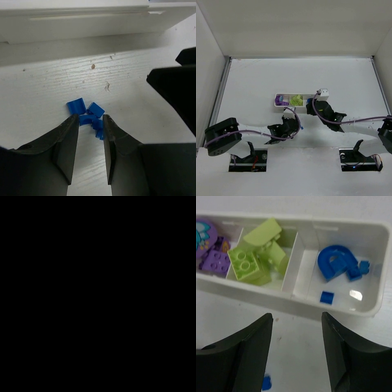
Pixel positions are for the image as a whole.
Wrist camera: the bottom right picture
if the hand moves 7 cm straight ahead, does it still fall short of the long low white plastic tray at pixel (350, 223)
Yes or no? yes
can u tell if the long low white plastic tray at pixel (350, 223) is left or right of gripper right
